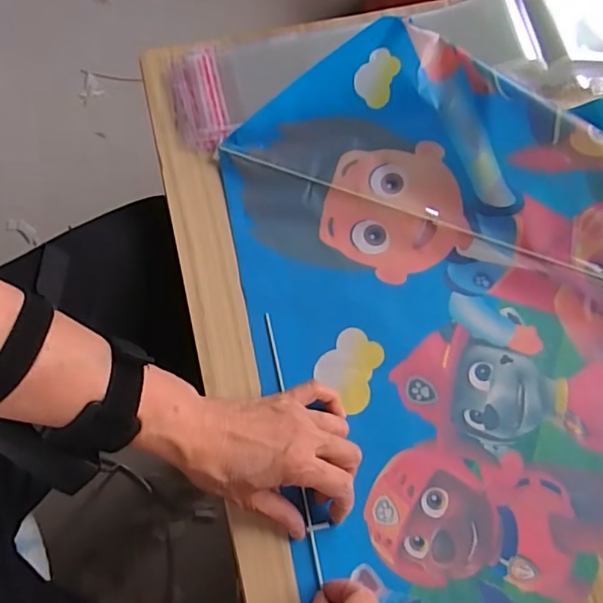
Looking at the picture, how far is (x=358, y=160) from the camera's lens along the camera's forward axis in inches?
19.91

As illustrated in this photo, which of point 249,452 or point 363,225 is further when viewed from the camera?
point 363,225

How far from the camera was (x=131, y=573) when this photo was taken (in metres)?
0.850

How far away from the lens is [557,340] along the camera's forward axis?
1.497 ft

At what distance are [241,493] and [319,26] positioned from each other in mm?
453

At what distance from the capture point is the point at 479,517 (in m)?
0.408

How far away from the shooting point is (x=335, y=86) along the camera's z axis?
1.658 ft

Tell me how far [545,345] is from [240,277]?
0.264 meters

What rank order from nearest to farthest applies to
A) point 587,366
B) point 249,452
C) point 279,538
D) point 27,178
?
point 249,452, point 279,538, point 587,366, point 27,178

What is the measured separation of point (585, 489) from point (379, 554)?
0.167 metres

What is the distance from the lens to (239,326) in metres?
0.465

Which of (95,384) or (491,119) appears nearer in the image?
(95,384)

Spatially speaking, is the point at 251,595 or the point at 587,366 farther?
the point at 587,366

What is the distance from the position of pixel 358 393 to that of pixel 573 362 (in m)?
0.180

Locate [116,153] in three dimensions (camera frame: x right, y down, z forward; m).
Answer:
(-0.368, -0.294, 1.115)

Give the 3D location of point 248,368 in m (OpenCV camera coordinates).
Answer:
(-0.043, 0.055, 0.449)

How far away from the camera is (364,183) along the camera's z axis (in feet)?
1.644

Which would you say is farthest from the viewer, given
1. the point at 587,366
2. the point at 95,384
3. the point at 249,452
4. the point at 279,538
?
the point at 587,366

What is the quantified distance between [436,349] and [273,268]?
0.155 metres

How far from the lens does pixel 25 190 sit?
1.092 m

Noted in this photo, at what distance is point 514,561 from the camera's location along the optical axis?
39.7cm

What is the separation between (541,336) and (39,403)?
379 millimetres

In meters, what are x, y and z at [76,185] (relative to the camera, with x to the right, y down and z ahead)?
(-0.447, -0.229, 1.107)
